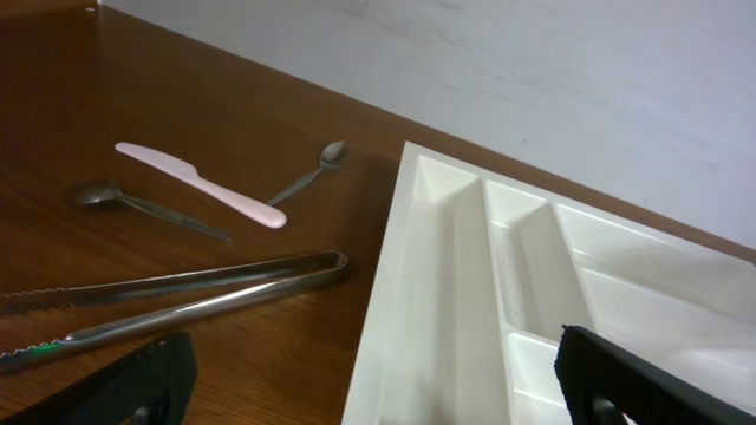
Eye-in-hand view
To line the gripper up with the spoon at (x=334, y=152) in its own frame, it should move 54 millimetres to the left and 66 millimetres down.
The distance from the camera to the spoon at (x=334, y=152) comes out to 463 millimetres.
